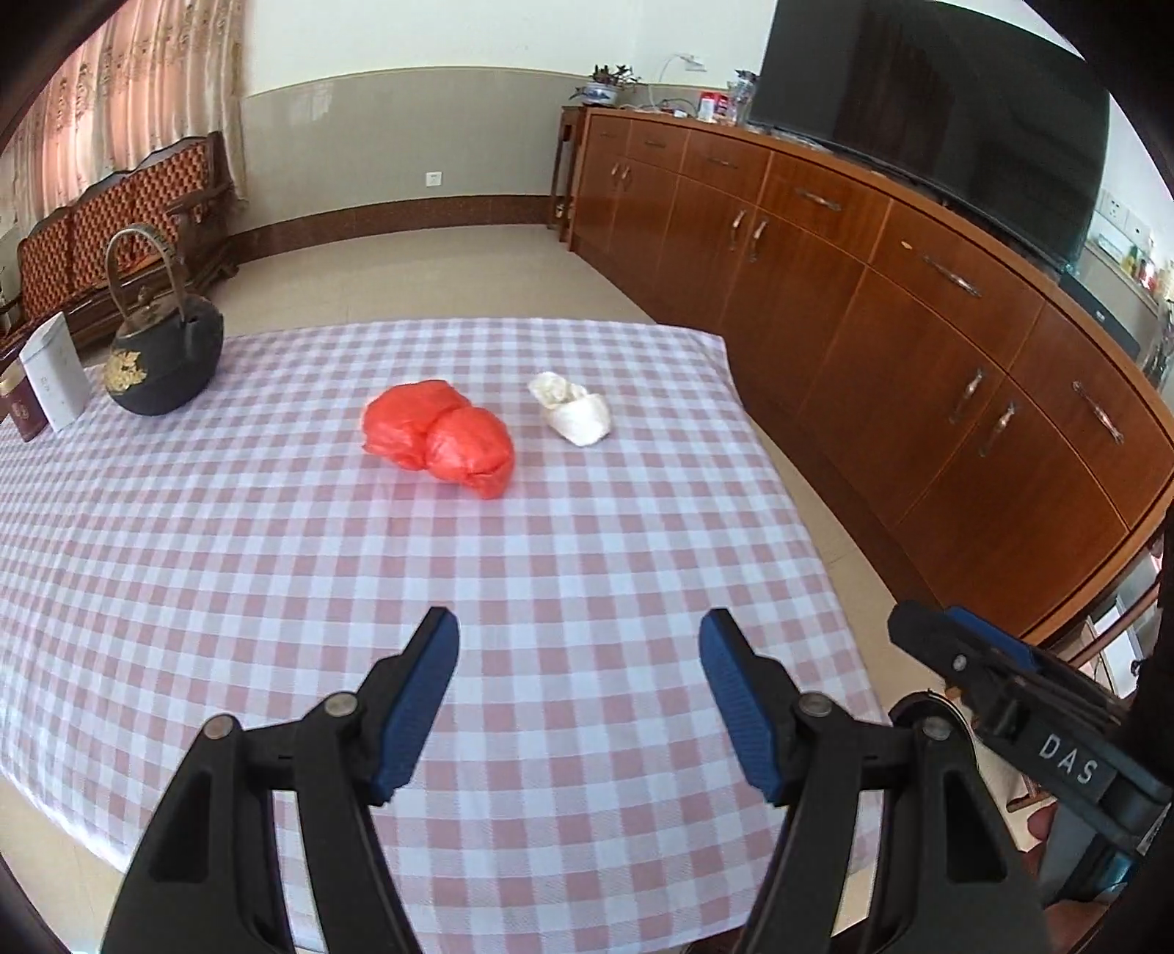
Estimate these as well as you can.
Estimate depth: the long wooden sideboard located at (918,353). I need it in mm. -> Approximately 663 mm.
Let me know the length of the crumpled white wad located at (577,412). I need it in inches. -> Roughly 2.6 in.
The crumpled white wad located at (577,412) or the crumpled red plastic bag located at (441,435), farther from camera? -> It would be the crumpled white wad.
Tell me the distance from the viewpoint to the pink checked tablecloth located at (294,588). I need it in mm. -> It's about 221 mm away.
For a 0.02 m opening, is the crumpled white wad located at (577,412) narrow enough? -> No
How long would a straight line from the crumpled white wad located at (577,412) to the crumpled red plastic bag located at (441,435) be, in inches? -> It comes to 4.1 in.
